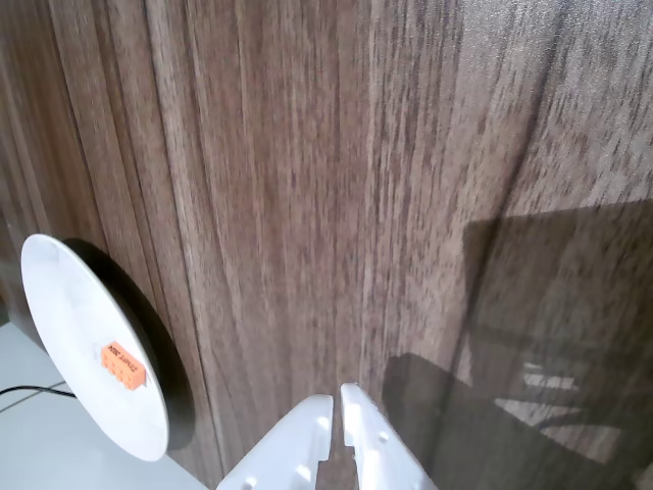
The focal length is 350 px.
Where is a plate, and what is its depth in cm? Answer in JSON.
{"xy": [78, 316], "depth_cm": 31.2}
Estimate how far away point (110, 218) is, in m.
0.227
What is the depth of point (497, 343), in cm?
10.7
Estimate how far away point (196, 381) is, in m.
0.233
